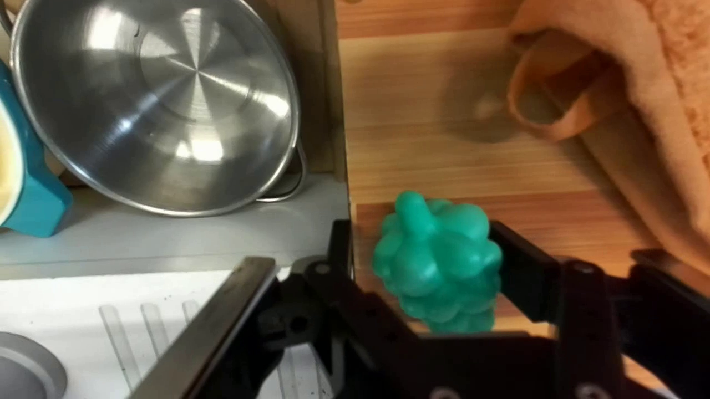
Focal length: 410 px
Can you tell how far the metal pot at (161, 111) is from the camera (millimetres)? 218 millimetres.
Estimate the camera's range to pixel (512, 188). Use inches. 6.1 inches.
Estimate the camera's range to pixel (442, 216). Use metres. 0.141 metres.
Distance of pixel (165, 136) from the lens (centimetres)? 22.0 centimetres.
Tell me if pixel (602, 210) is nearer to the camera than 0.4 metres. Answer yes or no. Yes.
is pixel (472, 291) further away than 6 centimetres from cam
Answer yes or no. Yes.
